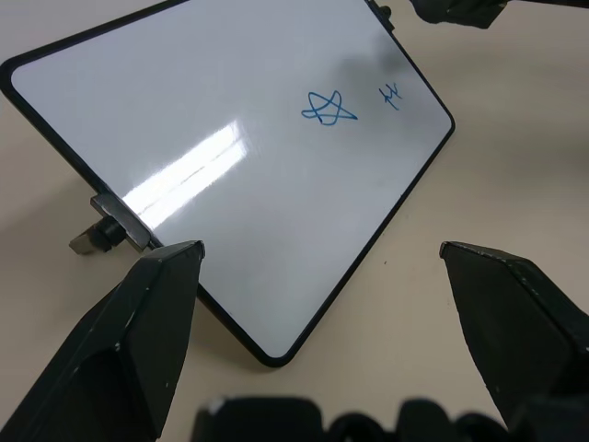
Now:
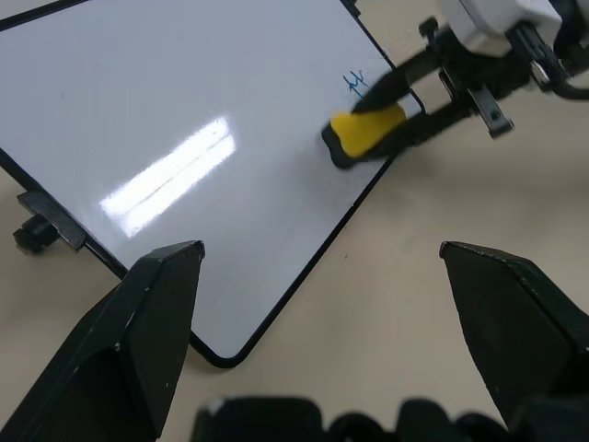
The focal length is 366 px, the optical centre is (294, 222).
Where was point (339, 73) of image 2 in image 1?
[374, 84]
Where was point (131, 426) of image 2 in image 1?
on the gripper
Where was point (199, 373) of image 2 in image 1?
[246, 372]
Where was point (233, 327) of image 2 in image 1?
[280, 327]
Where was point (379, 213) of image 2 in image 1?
[417, 219]
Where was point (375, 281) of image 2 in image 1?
[416, 285]
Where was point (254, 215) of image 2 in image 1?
[299, 218]
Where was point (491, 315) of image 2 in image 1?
on the gripper
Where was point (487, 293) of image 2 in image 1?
on the gripper
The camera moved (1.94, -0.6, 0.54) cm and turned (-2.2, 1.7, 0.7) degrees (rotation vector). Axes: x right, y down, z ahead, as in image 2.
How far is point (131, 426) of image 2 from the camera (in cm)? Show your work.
Same point in image 1: it moves with the camera, so can't triangulate
Depth by eye ≈ 6.4 cm
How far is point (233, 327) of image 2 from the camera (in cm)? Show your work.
Same point in image 1: (280, 327)
Lens distortion: small
With the camera's turn undone = (280, 327) rotated by (2.2, -1.7, -0.7) degrees = (270, 312)
Parallax in x = 270 − 233 = 37 px
Pixels from centre = 270 − 294 = -24 px
Depth = (focal length × move right − pixels from centre × move ahead) / parallax = (366 × 1.94 − (-24) × 0.54) / 37 = (710.04 − (-12.96)) / 37 = 723 / 37 = 19.5 cm
